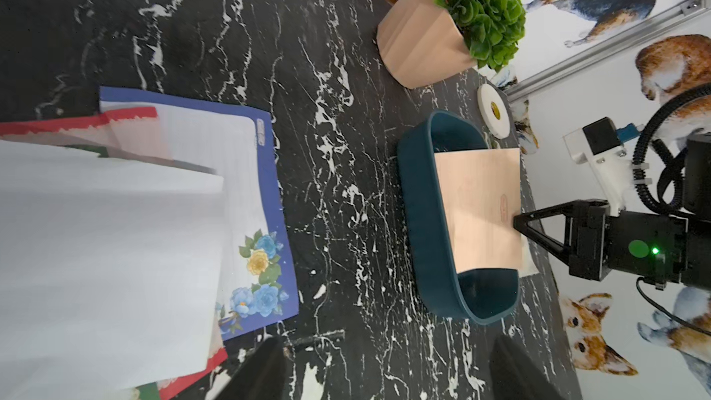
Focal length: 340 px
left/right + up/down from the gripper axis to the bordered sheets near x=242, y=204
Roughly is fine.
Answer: left 114 millimeters / down 55 millimeters
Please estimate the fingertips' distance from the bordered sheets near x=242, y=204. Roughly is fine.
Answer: 202 millimeters
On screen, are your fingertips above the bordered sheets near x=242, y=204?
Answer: no
